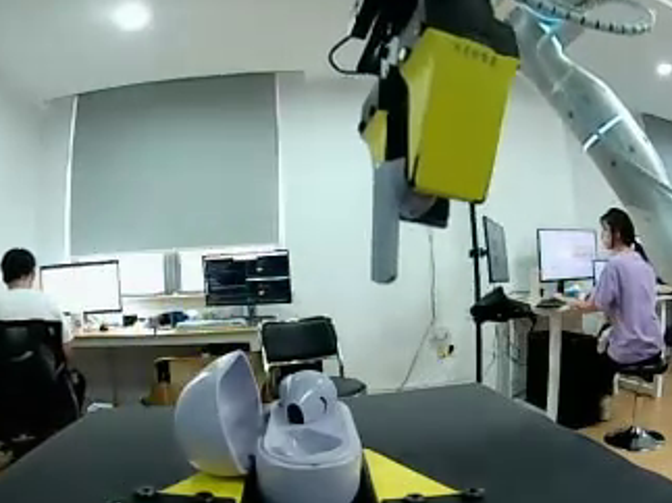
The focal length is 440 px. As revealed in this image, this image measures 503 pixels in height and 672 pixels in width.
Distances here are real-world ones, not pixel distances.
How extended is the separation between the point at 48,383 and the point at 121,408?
1214mm

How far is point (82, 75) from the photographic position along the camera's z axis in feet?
8.298

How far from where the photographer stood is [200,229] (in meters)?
2.875

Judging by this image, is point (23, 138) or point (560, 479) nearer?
point (560, 479)

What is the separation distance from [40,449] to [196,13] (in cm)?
239.2

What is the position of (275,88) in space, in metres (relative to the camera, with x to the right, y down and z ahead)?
(-0.423, -1.198, 3.026)

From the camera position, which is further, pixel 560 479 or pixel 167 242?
pixel 167 242

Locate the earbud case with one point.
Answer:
[281, 449]

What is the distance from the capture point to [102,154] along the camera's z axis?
282.5cm

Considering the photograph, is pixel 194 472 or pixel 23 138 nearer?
pixel 194 472

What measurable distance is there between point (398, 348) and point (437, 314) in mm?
371

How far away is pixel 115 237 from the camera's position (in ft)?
9.157

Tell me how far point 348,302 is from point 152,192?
1563 millimetres

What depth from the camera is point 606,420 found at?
211.2 centimetres

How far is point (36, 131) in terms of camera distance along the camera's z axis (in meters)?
2.663

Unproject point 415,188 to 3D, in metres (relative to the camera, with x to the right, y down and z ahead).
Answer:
(0.019, -0.015, 0.101)

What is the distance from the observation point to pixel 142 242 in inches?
110.82

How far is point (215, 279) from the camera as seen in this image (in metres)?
2.651
